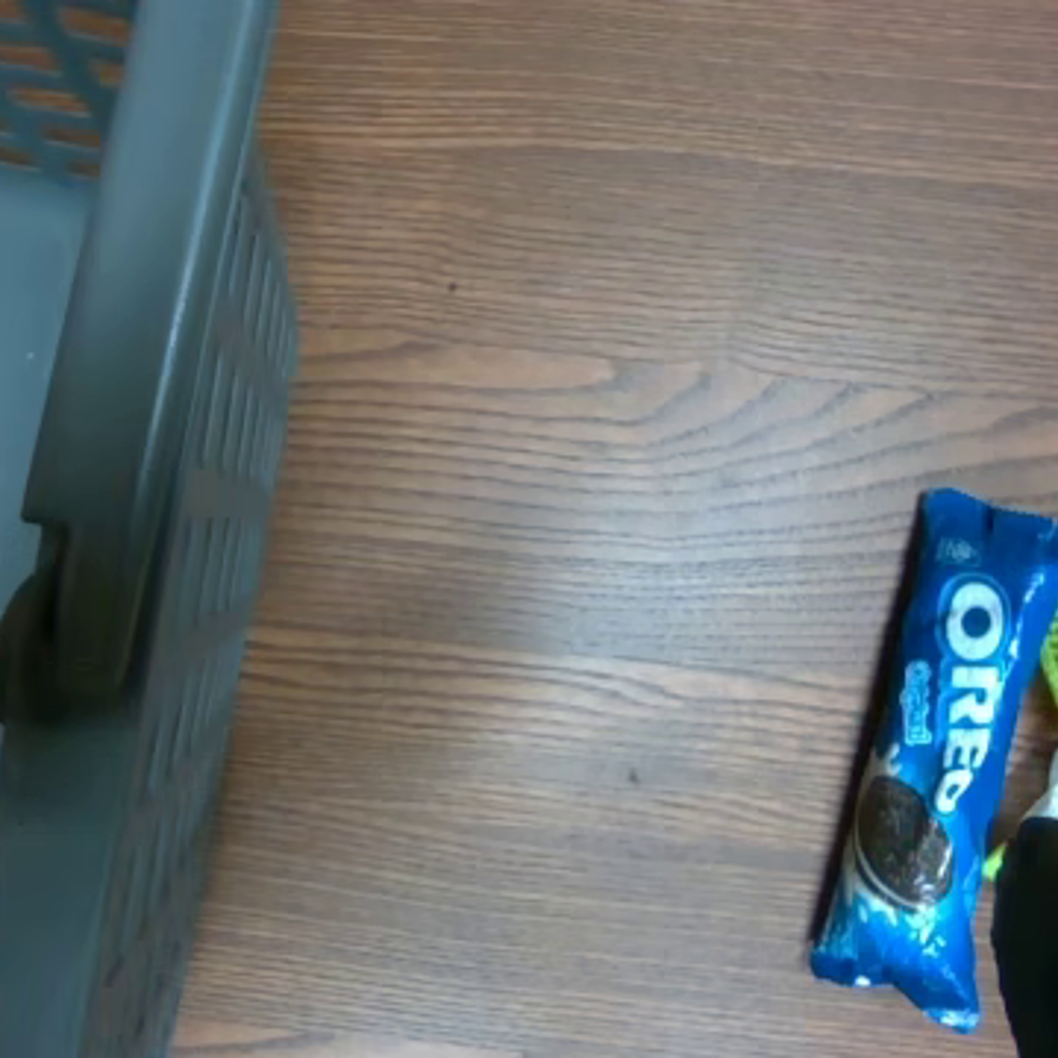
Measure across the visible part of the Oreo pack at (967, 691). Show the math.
Actual size ≈ 18.7 cm
Edge pixels: (894, 983), (1012, 513)
Apparent size = √((1012 - 894)² + (983 - 513)²) = 485 px
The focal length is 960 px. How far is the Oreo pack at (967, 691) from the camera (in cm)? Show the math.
Depth = focal length · actual size / apparent size = 960 · 18.7 / 485 = 37.0 cm
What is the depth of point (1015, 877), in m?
0.084
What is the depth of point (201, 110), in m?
0.123
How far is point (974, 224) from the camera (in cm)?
39.9
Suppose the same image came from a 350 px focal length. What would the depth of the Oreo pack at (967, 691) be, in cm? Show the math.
Depth = focal length · actual size / apparent size = 350 · 18.7 / 485 = 13.5 cm
